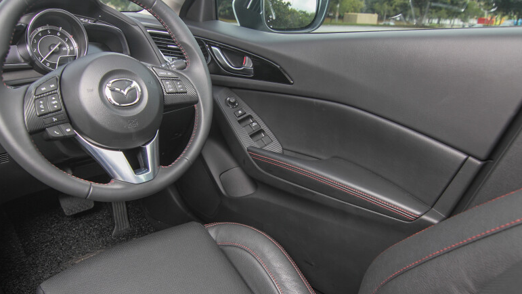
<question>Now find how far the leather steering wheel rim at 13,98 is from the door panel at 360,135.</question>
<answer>About 61.7 centimeters apart.</answer>
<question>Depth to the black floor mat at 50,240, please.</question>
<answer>120.0 centimeters, roughly.</answer>
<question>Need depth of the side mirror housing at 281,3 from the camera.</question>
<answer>Around 114.9 centimeters.</answer>
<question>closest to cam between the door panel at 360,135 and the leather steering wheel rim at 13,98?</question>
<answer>The closer one is the leather steering wheel rim.</answer>
